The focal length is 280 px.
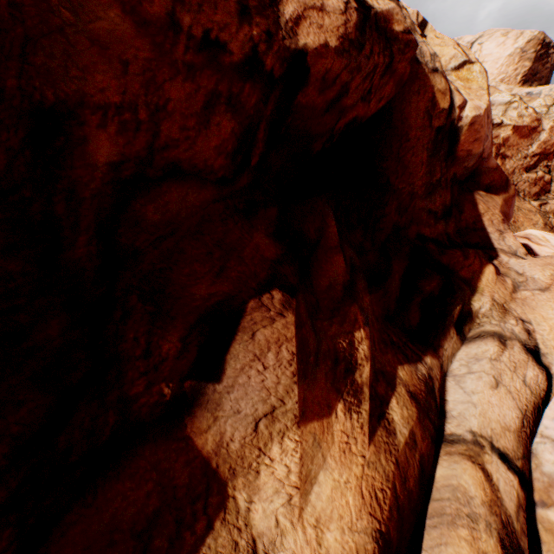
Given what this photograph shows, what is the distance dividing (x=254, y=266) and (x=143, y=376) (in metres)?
1.60

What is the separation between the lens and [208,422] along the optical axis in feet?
9.29

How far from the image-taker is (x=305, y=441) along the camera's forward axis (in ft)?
10.2

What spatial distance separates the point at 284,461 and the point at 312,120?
4295 millimetres

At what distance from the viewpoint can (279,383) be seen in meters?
3.05

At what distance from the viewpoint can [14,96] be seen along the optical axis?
222 cm

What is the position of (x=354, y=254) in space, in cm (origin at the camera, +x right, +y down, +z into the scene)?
(145, -43, 519)

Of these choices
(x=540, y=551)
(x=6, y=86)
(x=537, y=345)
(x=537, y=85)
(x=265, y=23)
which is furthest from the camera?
(x=537, y=85)

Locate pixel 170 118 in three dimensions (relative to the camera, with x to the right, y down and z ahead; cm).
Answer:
(-106, -159, 277)

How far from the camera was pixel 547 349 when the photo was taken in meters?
5.55

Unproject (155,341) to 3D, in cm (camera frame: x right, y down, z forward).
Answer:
(-124, 66, 281)

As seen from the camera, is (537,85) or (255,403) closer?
(255,403)

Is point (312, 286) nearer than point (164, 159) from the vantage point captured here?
No

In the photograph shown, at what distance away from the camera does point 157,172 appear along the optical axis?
2959 millimetres

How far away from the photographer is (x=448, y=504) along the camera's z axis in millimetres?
3635

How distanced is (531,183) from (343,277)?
2456 centimetres

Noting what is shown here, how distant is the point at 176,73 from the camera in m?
2.66

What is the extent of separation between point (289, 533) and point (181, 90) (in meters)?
4.53

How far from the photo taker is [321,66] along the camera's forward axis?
10.9 feet

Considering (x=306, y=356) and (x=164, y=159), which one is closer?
(x=164, y=159)

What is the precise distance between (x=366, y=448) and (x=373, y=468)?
209 mm

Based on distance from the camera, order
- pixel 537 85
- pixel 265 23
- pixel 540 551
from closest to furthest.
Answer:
1. pixel 265 23
2. pixel 540 551
3. pixel 537 85

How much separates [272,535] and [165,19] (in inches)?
193
